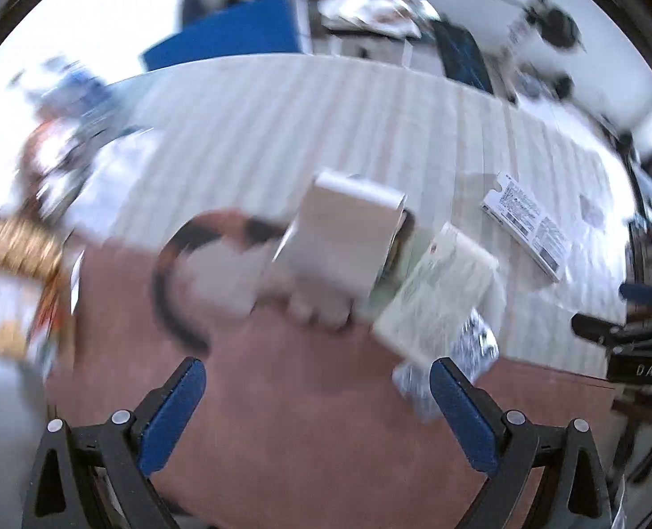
[INFO] pixel <390, 136> camera distance: 32 centimeters.
[INFO] striped table (x, y): <314, 120>
[INFO] range to the crinkled silver wrapper at <470, 347>: 24 centimeters.
